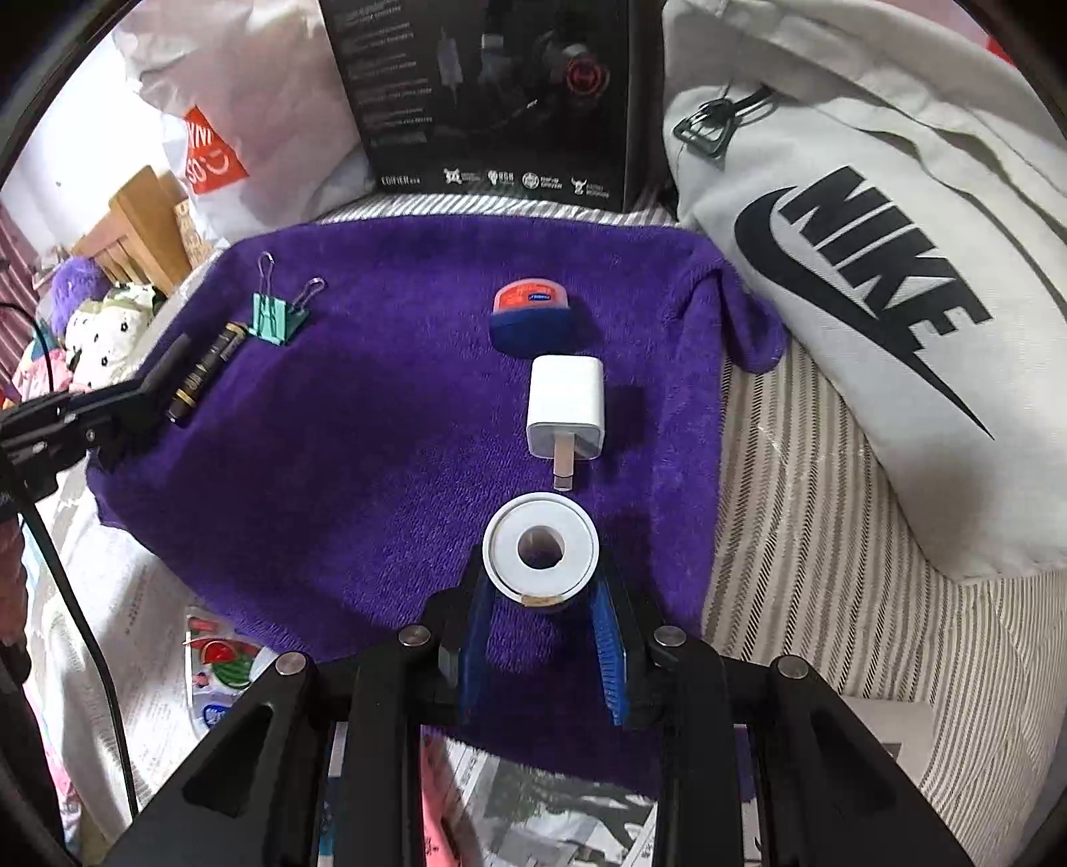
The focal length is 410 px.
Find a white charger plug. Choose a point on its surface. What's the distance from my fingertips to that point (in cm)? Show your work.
Where the fingertips would meet: pixel (545, 567), depth: about 12.9 cm
White charger plug: pixel (565, 413), depth: about 13.3 cm
Forward = object depth - fingertip depth = 13.3 - 12.9 = 0.4 cm
Right of the fingertips: about 0.6 cm
Down from the fingertips: about -5.0 cm
Total distance = sqrt(forward^2 + right^2 + down^2) = sqrt(0.4^2 + 0.6^2 + (-5.0)^2) = 5.1 cm
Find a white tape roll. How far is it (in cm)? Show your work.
Position in the image: (539, 546)
Edges: (488, 523), (592, 575)
Size in pixels = sqrt((592 - 488)^2 + (575 - 523)^2) = 116 px
Actual size: about 2.9 cm
Distance from the camera = focal length * actual size / size in pixels = 410 * 2.9 / 116 = 10.2 cm
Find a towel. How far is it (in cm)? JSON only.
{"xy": [331, 485], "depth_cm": 15.6}
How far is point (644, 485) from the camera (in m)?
0.146
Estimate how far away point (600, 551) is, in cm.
10.8
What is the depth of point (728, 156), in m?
0.149
